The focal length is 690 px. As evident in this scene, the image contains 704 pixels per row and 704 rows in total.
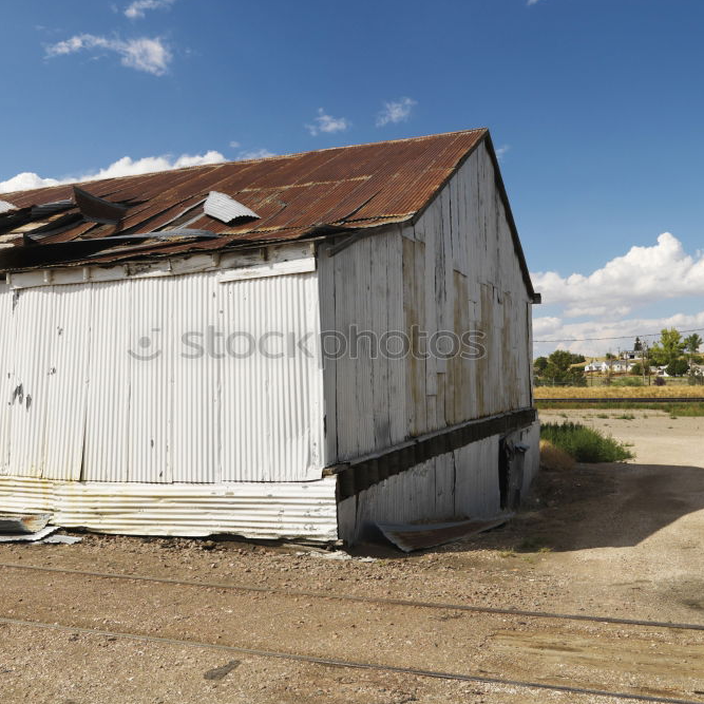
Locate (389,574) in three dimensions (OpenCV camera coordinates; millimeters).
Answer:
(447, 2680, 8436)

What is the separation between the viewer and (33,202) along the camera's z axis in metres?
17.2

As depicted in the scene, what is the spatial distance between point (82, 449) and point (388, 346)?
479cm

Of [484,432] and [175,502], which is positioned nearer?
[175,502]

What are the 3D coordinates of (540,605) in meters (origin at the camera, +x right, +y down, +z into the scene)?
(1.98, 2.67, 7.49)

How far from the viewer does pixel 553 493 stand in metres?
17.4

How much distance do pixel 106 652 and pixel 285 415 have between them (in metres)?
3.88

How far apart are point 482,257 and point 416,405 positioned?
5.47 m

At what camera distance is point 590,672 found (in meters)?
5.59

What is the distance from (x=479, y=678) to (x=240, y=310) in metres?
5.45

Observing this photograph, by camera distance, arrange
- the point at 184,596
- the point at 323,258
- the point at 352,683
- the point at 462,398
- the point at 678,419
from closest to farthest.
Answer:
the point at 352,683 → the point at 184,596 → the point at 323,258 → the point at 462,398 → the point at 678,419

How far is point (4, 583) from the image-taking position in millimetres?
7636

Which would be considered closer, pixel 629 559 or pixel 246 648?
pixel 246 648

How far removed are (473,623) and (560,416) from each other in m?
41.1

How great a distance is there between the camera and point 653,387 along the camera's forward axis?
70.2 metres

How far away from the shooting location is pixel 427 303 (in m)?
12.3

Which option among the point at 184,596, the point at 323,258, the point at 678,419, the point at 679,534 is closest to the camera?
the point at 184,596

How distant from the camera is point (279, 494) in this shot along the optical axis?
8931 millimetres

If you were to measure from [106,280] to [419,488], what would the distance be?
6.04 metres

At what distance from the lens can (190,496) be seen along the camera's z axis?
30.3 ft

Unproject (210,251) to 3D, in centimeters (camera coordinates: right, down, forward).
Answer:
(-191, -135, 924)

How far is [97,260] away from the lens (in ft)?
32.2

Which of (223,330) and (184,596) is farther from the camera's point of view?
(223,330)
